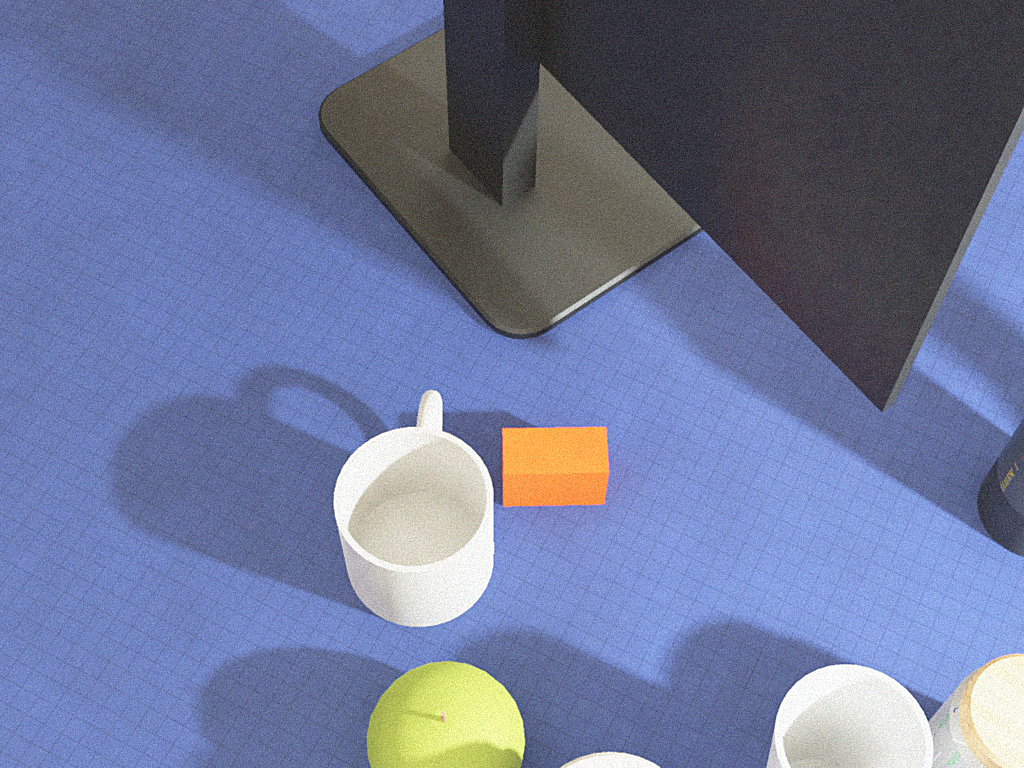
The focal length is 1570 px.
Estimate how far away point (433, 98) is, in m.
0.988
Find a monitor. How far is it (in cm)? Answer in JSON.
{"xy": [730, 123], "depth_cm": 72.7}
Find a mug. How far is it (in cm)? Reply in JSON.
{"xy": [416, 522], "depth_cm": 85.4}
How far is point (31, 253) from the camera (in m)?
0.941
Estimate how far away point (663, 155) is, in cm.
79.9
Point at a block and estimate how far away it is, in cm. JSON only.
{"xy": [554, 466], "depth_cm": 83.1}
